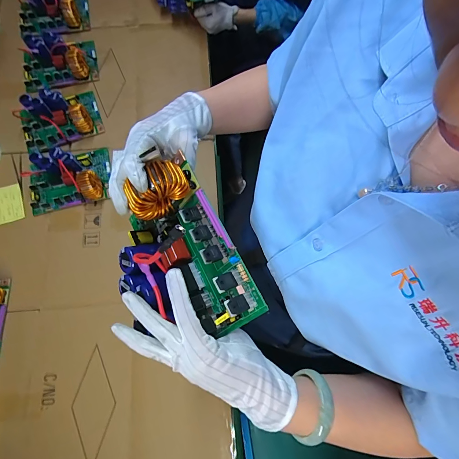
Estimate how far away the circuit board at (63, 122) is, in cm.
73.2
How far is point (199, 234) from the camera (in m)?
0.26
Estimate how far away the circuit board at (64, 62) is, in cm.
78.0
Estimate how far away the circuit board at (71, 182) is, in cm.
69.4
